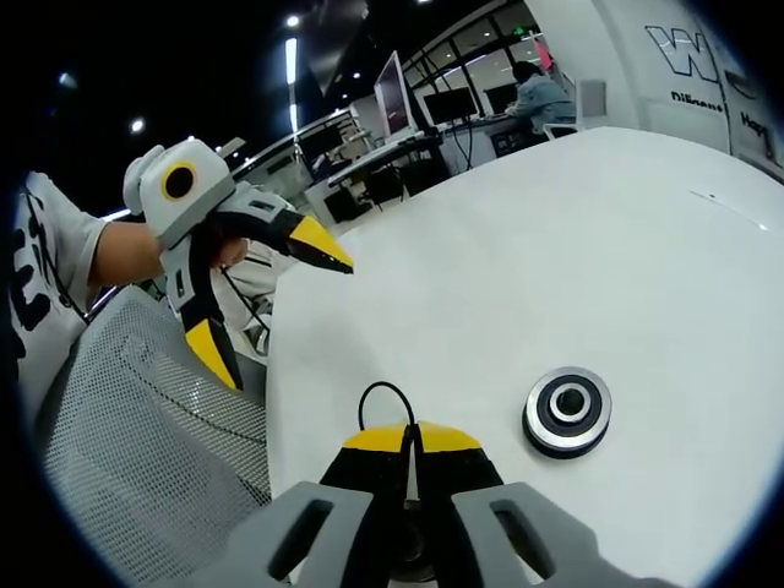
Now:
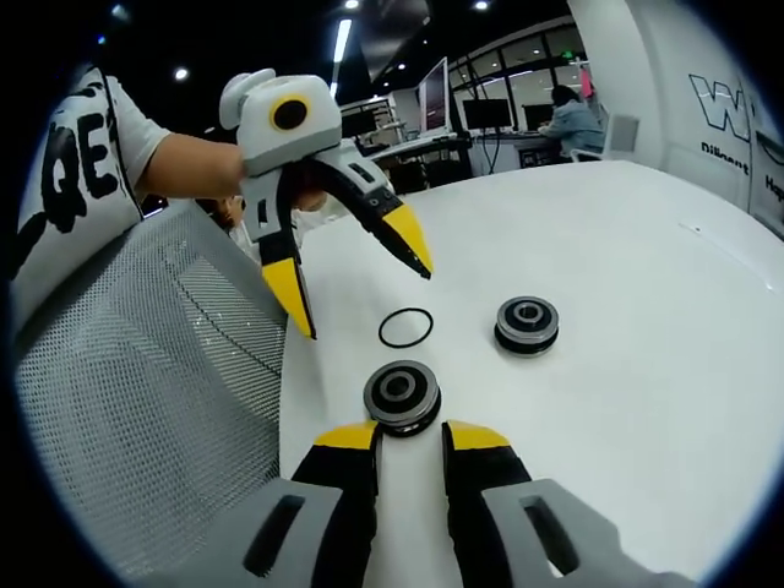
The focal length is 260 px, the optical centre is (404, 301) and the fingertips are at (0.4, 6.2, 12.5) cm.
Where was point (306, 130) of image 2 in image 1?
[200, 190]
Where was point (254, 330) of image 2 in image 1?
[230, 406]
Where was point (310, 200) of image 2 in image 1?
[232, 250]
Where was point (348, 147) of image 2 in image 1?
[243, 190]
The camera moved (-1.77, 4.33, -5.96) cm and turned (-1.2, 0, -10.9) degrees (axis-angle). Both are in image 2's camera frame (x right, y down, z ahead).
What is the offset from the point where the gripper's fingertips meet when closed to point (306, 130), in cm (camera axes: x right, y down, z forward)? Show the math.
Match in image 1: (200, 190)
Lens distortion: too large to triangulate
Depth by eye ≈ 13.9 cm
Right of the camera ≈ -6.6 cm
Down from the camera ≈ -11.6 cm
Offset = (right, down, depth) - fingertips = (-6.6, -11.6, 13.9) - (0.4, 6.2, 12.5) = (-7.0, -17.8, 1.4) cm
Would the fingertips close on that exact spot? no
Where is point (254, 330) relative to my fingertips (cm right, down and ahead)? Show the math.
Match in image 1: (230, 406)
Lens distortion: too large to triangulate
Depth by eye ≈ 24.1 cm
Right of the camera ≈ -15.9 cm
Down from the camera ≈ 3.0 cm
Offset = (right, down, depth) - fingertips = (-15.9, 3.0, 24.1) - (0.4, 6.2, 12.5) = (-16.3, -3.2, 11.6) cm
Would the fingertips close on that exact spot? no
